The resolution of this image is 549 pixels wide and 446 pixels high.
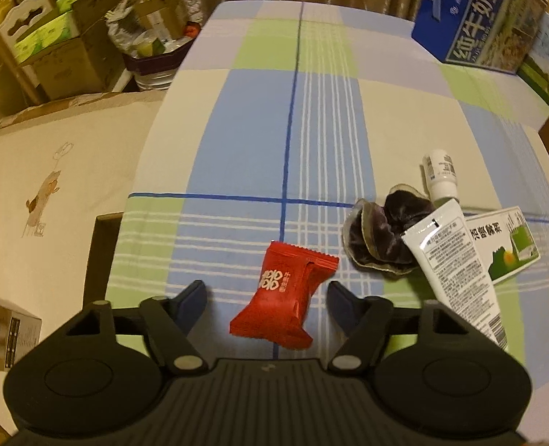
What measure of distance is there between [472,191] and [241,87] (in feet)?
0.84

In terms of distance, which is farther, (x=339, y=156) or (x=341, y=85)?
(x=341, y=85)

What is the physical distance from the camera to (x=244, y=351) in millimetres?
152

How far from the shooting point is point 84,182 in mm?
541

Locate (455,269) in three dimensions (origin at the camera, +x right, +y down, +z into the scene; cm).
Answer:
(11.2, 2.9, 14.0)

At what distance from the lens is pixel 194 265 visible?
176 mm

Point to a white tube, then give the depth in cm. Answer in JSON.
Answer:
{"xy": [452, 268], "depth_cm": 14.0}

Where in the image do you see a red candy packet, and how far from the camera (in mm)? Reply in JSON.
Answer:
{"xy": [285, 298], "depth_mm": 145}

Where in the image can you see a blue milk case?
(474, 26)

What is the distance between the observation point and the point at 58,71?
0.59 meters

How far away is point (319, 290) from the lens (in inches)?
6.69

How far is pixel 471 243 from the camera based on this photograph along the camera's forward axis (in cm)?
13.8

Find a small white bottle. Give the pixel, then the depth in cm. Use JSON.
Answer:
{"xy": [439, 174], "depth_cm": 18.6}

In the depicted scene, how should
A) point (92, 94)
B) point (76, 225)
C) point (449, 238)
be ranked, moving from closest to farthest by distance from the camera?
point (449, 238)
point (76, 225)
point (92, 94)

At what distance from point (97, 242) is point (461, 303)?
0.43 m

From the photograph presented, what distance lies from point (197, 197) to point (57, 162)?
686 mm

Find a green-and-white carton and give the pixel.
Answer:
(507,243)

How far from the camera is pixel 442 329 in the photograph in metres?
0.08

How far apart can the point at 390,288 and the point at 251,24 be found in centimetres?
40.3

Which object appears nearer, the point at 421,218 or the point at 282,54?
the point at 421,218

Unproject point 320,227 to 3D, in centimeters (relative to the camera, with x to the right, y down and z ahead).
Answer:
(3.3, 0.3, 19.1)

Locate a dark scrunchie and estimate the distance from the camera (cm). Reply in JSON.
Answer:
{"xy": [383, 236], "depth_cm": 15.6}

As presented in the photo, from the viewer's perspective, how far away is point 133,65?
73.6 cm
